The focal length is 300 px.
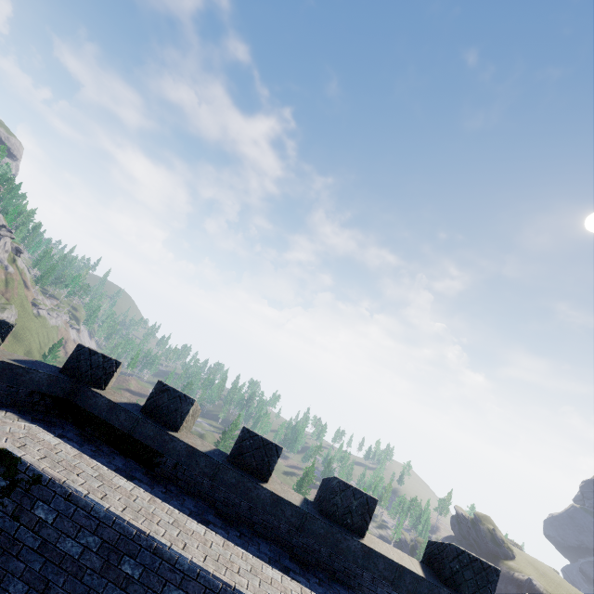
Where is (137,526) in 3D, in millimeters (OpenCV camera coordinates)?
(-2424, 3499, 4523)

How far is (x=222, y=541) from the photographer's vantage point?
516 cm

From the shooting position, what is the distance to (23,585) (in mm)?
4297

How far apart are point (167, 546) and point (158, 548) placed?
13 centimetres

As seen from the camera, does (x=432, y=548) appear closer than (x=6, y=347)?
Yes

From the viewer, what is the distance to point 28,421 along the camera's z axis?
7.62m

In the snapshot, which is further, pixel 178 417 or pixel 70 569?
pixel 178 417

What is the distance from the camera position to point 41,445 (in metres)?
5.25

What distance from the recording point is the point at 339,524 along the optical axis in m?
8.20

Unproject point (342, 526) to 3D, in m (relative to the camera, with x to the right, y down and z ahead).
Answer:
(1.24, 6.32, 8.17)

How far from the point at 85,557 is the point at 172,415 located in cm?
458

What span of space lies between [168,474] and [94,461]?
328 cm

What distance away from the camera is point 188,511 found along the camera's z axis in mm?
7320

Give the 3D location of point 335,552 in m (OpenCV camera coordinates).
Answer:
(1.01, 6.69, 7.77)

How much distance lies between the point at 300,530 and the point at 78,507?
5.65 m

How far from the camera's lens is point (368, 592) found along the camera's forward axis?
24.8ft

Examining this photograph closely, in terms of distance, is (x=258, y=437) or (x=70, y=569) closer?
(x=70, y=569)

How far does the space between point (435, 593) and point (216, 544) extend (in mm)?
6456

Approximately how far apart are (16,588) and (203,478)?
4.27 m

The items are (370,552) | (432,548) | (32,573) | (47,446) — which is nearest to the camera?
(32,573)

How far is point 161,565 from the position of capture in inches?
172

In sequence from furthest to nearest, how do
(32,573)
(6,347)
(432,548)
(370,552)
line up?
(6,347)
(432,548)
(370,552)
(32,573)

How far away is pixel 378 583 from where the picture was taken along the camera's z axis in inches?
299
